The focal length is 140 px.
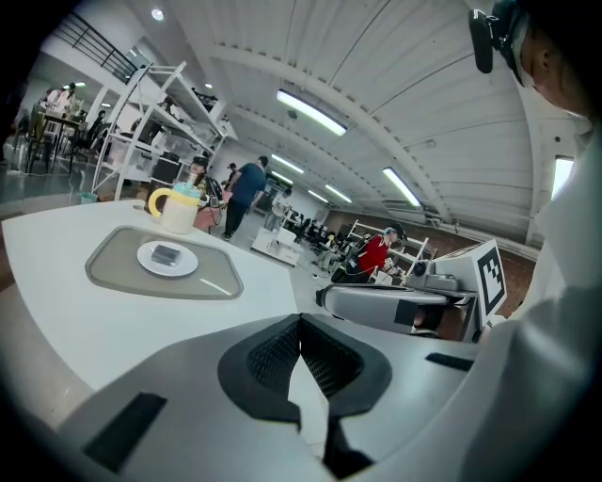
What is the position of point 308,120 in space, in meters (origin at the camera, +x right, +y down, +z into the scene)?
(0.195, -2.521, 2.440)

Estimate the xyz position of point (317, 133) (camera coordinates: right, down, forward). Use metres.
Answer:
(0.401, -2.454, 2.744)

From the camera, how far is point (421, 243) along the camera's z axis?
8.741ft

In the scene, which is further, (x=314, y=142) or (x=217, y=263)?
(x=314, y=142)

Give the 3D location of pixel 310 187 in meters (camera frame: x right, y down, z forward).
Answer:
(0.399, -1.935, 4.877)

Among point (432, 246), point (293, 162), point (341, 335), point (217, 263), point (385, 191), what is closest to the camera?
point (341, 335)

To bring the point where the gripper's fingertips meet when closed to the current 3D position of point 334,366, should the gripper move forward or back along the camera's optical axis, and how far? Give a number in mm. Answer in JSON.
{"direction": "back", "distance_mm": 39}

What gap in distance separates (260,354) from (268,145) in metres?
5.79

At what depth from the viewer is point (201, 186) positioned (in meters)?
1.46

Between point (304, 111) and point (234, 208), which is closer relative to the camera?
point (304, 111)

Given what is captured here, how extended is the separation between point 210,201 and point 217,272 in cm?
165.8

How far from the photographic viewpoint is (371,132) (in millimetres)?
1725

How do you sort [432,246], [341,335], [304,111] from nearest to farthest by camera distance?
[341,335] < [304,111] < [432,246]

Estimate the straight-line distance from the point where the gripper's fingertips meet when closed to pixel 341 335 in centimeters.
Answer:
4.0

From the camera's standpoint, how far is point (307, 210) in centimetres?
501.2

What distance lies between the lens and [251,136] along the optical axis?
4.27 m

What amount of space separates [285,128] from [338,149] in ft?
4.80

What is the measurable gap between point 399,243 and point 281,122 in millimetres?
4527

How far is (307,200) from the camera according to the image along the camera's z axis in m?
4.95

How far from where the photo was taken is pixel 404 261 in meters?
3.35

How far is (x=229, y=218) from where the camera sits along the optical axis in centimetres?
244.7

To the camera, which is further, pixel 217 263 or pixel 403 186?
pixel 403 186

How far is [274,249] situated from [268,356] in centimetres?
285.0

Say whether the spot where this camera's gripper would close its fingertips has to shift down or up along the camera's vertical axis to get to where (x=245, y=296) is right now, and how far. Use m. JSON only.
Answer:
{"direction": "down", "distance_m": 0.090}

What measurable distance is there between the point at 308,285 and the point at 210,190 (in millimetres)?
2178

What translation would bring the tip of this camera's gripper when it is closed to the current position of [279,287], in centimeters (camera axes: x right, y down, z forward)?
(-7.7, 10.5, 37.2)

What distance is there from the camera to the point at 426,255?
111.58 inches
